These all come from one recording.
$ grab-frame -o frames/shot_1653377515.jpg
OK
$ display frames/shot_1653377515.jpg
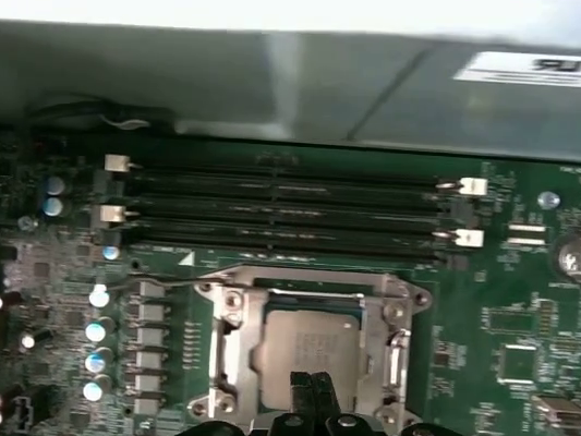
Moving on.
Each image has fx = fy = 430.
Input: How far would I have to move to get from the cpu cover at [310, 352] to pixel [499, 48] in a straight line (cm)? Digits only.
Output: 14.2
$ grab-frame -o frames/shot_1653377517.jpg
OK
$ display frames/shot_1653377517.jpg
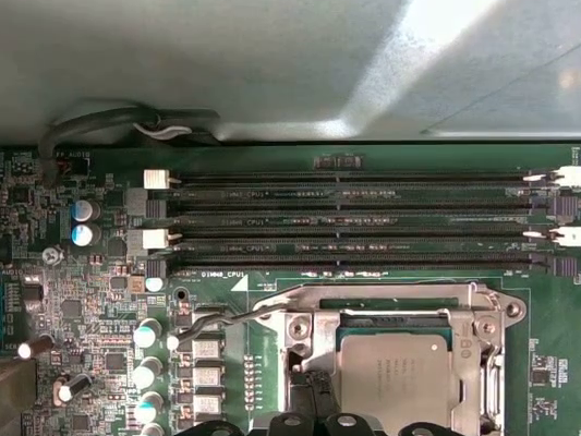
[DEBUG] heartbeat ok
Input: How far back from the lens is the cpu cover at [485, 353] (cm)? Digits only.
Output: 16.2
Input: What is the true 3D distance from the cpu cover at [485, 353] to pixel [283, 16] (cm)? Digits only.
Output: 14.4
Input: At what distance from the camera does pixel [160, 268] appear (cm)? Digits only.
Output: 14.5
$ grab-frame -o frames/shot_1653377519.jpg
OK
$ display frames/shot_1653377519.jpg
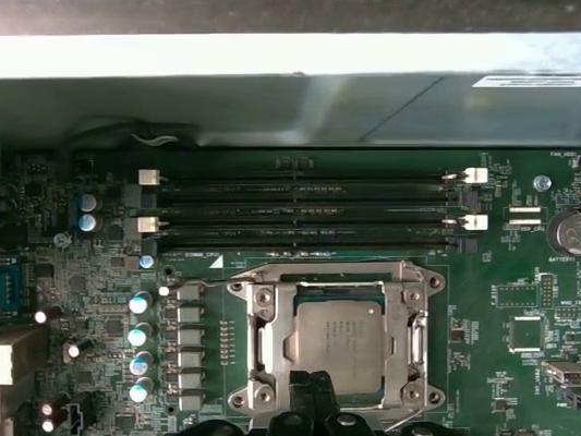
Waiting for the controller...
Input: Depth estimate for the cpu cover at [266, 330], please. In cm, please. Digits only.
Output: 19.7
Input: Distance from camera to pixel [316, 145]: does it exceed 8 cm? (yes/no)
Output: yes
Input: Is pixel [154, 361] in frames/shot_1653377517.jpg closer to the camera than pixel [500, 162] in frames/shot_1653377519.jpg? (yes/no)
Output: yes
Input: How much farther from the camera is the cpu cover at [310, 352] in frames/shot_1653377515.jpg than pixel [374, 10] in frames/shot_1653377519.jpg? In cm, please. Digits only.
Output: 12.9
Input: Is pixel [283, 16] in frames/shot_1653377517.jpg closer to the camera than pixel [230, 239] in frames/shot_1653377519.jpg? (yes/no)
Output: yes
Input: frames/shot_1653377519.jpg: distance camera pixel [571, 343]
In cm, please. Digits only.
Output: 21.2
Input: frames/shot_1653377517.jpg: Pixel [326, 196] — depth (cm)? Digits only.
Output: 16.2
